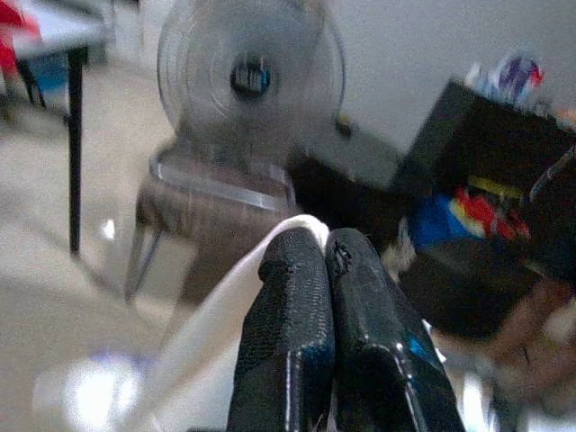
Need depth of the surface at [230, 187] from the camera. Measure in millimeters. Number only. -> 1055
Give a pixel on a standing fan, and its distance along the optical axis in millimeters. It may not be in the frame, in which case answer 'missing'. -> [250, 77], 911 mm
